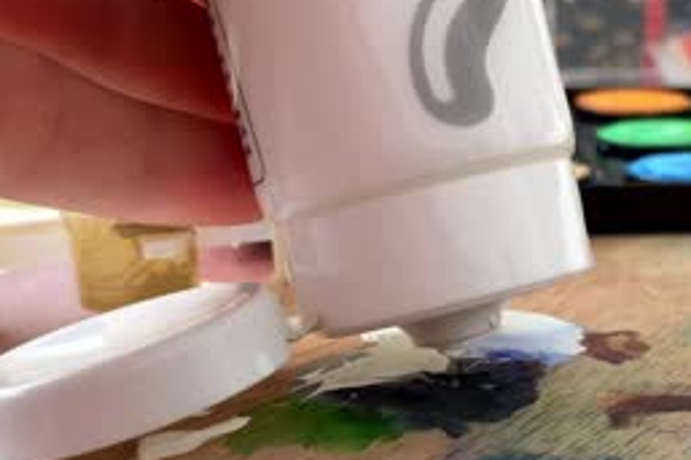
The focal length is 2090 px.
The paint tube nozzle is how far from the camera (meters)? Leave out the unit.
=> 0.274
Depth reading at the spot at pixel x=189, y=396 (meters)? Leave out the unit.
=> 0.276
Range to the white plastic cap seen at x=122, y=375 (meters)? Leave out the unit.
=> 0.272
